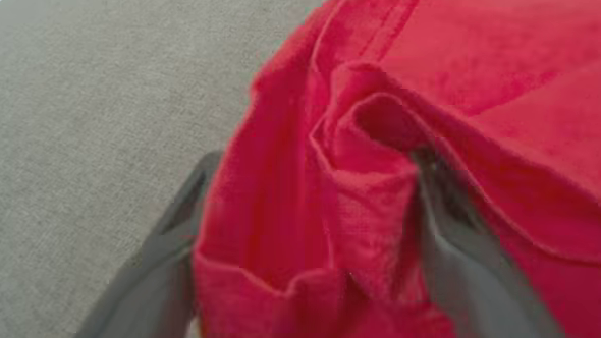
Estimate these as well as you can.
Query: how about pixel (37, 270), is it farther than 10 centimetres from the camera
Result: yes
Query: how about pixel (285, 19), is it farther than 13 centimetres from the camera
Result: yes
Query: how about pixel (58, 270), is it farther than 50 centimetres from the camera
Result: no
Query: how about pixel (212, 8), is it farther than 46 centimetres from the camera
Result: no
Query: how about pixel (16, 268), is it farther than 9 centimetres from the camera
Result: yes
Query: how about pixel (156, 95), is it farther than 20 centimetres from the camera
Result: yes
